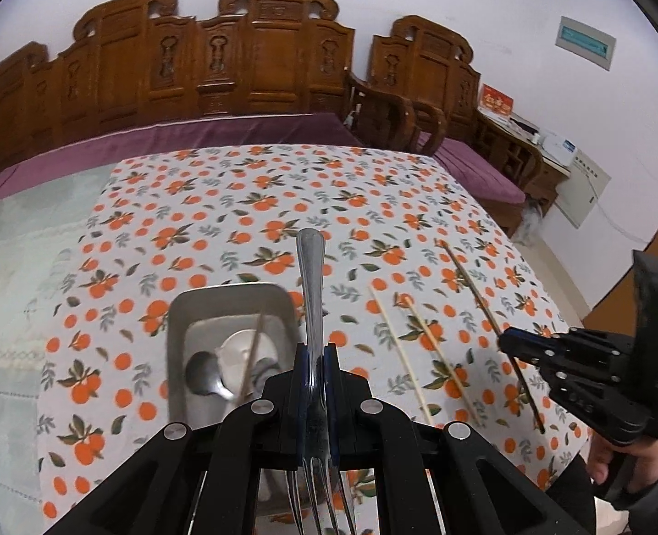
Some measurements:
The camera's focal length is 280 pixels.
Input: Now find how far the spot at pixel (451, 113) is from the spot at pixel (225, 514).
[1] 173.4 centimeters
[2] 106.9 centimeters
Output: [1]
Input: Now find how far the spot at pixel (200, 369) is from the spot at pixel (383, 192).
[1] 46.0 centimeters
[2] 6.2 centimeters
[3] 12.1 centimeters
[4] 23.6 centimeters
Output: [1]
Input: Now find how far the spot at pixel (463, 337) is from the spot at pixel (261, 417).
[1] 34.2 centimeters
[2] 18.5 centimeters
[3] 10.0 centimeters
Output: [1]
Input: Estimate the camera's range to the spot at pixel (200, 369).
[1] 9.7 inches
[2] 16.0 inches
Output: [1]
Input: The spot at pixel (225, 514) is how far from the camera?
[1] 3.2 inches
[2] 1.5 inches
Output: [2]
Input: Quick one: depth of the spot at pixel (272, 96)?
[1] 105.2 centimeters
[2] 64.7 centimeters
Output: [1]
